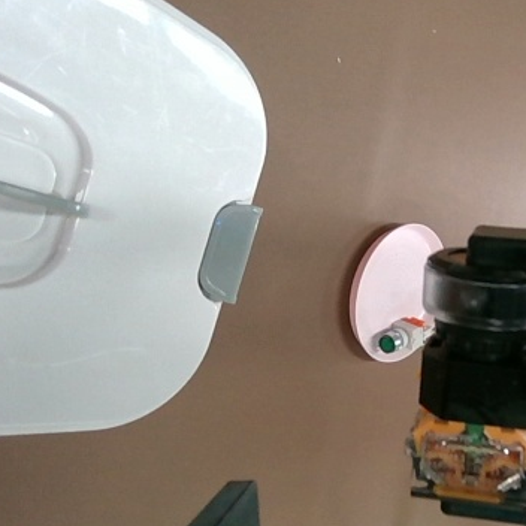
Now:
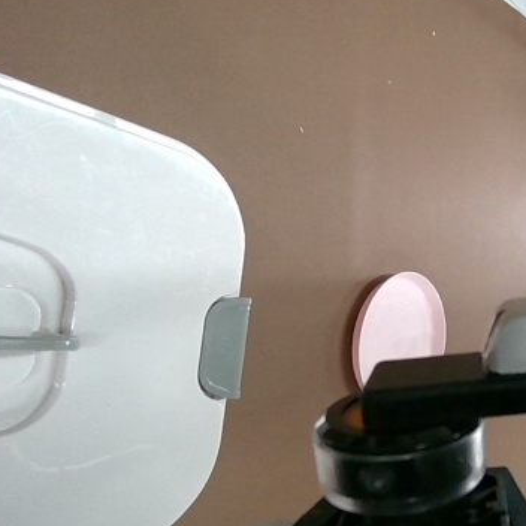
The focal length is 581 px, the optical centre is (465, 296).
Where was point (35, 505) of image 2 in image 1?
[21, 363]
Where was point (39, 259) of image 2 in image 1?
[62, 122]
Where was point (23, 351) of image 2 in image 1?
[33, 209]
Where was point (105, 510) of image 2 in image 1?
[87, 383]
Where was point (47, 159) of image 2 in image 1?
[84, 23]
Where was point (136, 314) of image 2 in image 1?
[148, 199]
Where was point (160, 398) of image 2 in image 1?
[158, 286]
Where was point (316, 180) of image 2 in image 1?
[344, 113]
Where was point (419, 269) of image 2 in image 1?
[430, 224]
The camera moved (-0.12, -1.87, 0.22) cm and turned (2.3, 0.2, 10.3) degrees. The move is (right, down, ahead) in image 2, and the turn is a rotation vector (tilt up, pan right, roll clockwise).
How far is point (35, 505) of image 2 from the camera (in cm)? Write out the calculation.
Match in image 1: (21, 363)
Lens distortion: too large to triangulate
Depth ~ 27.9 cm
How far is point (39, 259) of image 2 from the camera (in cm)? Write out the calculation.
Match in image 1: (62, 122)
Lens distortion: small
Without the rotation = (62, 122) rotated by (-2.3, -0.2, -10.3) degrees = (40, 221)
Disparity in y = 221 - 259 = -38 px
Pixels from centre = 221 - 296 = -75 px
Depth = (focal length * move down - pixels from centre * move ahead) / disparity = (581 * (-1.87) - (-75) * 0.22) / (-38) = (-1086.47 - (-16.5)) / (-38) = -1069.97 / (-38) = 28.2 cm
